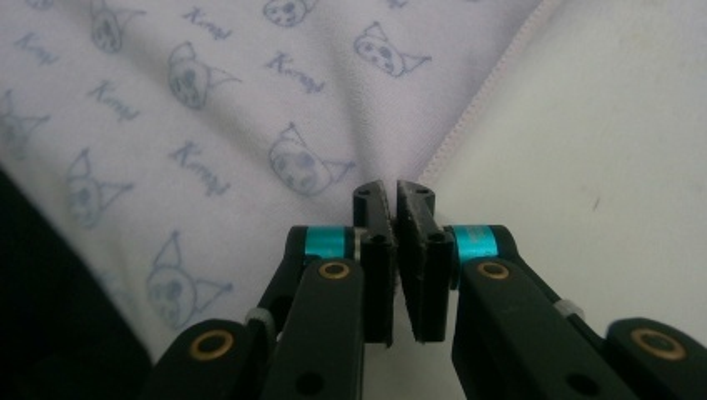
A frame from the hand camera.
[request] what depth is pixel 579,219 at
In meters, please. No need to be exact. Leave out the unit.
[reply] 0.11
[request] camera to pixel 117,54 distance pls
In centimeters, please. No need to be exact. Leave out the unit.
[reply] 18
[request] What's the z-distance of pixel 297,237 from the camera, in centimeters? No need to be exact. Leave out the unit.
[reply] 9
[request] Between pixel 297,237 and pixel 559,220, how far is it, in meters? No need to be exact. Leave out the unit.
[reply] 0.08
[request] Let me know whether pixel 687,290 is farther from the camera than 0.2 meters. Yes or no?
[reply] No.
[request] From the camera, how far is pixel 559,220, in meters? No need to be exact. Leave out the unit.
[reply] 0.11
